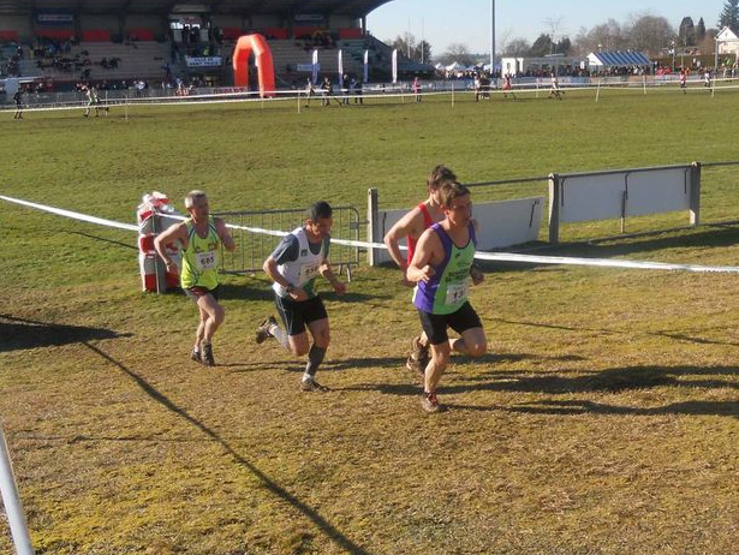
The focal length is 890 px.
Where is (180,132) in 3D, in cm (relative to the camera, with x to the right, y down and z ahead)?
(-696, -538, 3338)

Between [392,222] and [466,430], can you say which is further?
[392,222]

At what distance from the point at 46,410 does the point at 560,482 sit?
4.36m

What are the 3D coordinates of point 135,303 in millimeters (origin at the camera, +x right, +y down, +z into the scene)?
(-2900, 313, 11346)

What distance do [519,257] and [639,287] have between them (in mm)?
2824

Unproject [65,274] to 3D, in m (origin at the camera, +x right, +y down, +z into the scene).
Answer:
(-4.25, -0.05, 12.86)

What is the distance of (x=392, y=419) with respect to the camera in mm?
6852

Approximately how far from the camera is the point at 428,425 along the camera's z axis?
6.68 metres

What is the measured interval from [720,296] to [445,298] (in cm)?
487

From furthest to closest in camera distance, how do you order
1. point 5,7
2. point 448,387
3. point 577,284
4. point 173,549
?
1. point 5,7
2. point 577,284
3. point 448,387
4. point 173,549

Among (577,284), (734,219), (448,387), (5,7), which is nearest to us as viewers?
(448,387)

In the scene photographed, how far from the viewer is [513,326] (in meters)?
9.46

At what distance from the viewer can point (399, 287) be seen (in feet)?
38.1

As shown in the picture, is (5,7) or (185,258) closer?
(185,258)

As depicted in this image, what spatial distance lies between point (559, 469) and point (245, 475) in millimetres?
2043

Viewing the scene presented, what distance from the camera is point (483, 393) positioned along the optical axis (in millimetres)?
7382

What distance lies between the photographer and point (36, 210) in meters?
18.0

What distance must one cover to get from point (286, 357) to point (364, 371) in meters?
1.08

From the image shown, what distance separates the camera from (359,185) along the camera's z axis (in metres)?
19.3

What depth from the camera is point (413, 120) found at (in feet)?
121

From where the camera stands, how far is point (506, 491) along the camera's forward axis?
5450 millimetres

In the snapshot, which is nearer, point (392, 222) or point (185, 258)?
point (185, 258)

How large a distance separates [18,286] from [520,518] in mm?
9137
